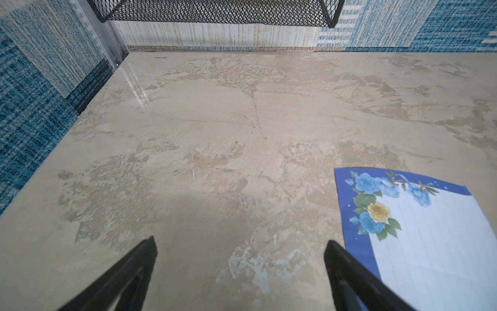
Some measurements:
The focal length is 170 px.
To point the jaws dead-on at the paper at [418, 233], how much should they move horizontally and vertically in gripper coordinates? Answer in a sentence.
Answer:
You'd move 0.158 metres to the right and 0.041 metres down.
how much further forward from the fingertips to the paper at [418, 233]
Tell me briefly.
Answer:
About 0.042 metres.
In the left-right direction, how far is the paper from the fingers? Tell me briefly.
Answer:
Just about 0.158 metres to the right.
